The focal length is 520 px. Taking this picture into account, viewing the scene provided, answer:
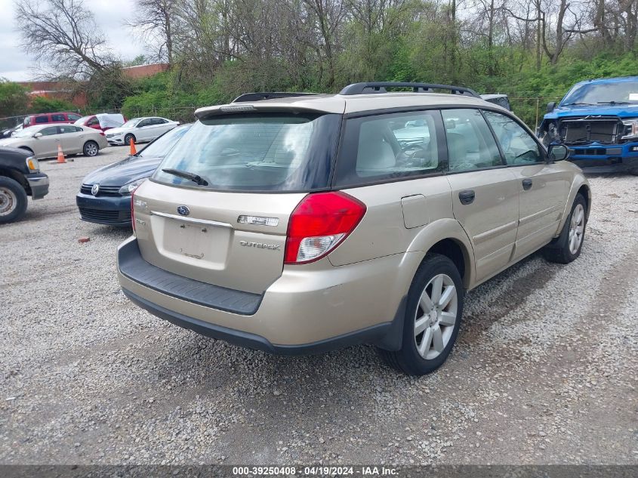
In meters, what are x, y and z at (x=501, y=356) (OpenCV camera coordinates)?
(1.27, 0.81, 3.60)

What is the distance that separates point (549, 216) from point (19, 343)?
4599 mm

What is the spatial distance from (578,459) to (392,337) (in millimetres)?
1092

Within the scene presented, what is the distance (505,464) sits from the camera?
8.39 ft

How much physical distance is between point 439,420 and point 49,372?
8.64 feet

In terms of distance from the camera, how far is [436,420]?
292 centimetres

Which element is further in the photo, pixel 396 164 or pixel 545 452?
pixel 396 164

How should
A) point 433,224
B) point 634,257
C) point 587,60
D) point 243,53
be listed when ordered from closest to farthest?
1. point 433,224
2. point 634,257
3. point 587,60
4. point 243,53

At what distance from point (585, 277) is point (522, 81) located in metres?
21.9

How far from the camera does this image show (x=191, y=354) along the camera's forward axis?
377cm

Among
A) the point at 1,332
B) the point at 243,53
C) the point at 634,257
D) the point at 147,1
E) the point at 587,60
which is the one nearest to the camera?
the point at 1,332

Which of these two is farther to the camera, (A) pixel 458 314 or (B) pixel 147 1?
(B) pixel 147 1

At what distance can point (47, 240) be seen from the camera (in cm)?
730

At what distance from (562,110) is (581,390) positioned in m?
9.13

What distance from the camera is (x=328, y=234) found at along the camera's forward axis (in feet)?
8.74

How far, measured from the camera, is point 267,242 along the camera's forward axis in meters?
2.71

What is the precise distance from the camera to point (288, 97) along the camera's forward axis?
3.63m

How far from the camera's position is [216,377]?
3443mm

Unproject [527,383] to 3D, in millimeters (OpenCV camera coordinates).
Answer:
(1310, 906, 3256)

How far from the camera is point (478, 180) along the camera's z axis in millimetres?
3662

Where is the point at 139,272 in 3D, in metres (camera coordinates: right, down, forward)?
(-1.19, 0.22, 3.42)

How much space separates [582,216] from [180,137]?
4.29m

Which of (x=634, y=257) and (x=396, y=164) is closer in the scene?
(x=396, y=164)
